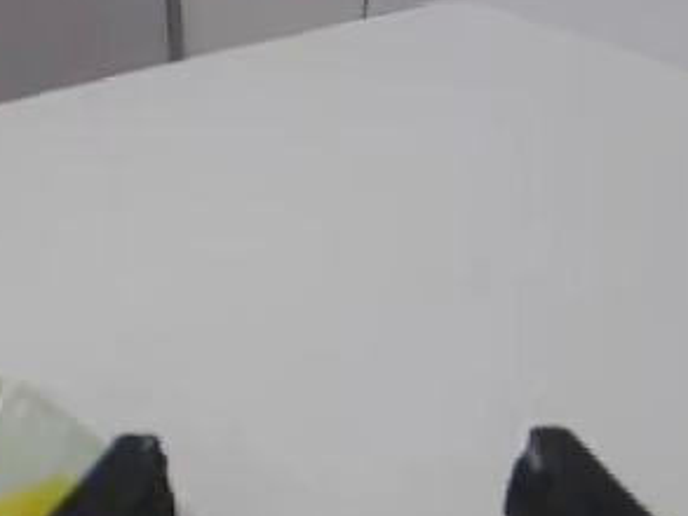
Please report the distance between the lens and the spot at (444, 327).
56.0 cm
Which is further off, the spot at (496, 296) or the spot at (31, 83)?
the spot at (31, 83)
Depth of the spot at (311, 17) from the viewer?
127.0 cm
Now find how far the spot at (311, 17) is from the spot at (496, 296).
75.1 cm
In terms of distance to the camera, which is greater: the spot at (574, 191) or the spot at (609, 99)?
the spot at (609, 99)
